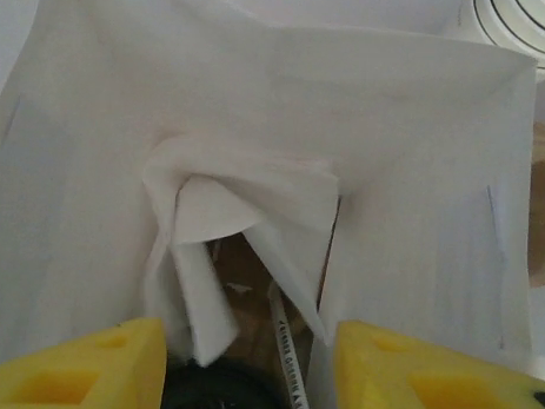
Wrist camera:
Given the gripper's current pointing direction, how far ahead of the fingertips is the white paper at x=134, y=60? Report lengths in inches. Looks like 2.5 inches.
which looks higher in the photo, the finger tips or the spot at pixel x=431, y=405 In the photo, the finger tips appear higher than the spot at pixel x=431, y=405.
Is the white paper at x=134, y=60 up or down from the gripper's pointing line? It's up.
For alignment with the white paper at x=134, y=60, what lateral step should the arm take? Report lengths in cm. Around 3.3 centimeters to the left.
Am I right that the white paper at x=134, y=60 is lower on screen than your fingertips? No.
